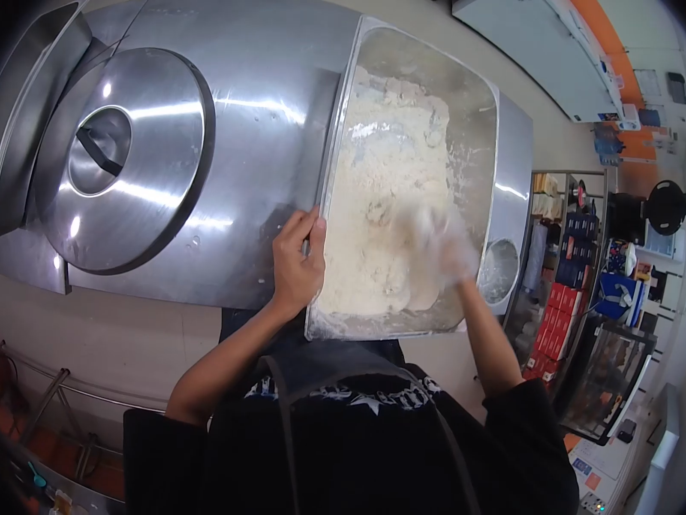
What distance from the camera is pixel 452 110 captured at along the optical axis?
514mm

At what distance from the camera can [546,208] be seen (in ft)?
5.14

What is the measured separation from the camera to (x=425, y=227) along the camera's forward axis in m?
0.38

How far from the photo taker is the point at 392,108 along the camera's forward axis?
0.48 metres

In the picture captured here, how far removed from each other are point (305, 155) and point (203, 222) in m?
0.24

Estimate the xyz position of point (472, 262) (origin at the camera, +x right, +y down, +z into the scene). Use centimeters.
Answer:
(21.4, 0.8, 40.3)

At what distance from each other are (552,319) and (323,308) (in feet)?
6.22

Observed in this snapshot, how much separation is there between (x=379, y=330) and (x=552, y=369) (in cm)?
193.5

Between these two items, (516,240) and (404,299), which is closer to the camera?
(404,299)

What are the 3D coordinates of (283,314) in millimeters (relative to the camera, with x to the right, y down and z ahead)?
(-76, 72, 326)

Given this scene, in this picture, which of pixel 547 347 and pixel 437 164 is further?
pixel 547 347

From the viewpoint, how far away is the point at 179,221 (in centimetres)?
38.8

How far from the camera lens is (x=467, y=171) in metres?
0.49

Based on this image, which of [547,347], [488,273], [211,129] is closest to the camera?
[211,129]

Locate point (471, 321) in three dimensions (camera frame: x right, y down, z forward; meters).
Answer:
(0.217, 0.108, 0.402)

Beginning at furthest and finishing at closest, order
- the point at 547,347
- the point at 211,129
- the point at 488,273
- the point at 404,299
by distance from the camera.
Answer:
the point at 547,347
the point at 488,273
the point at 404,299
the point at 211,129

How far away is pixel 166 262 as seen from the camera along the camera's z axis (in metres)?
0.40

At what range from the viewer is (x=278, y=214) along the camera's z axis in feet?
1.52

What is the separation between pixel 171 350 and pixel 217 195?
1252mm

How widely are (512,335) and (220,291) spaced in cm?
265.9

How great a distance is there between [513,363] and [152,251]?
0.65m

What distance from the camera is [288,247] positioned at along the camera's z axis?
31.0 cm
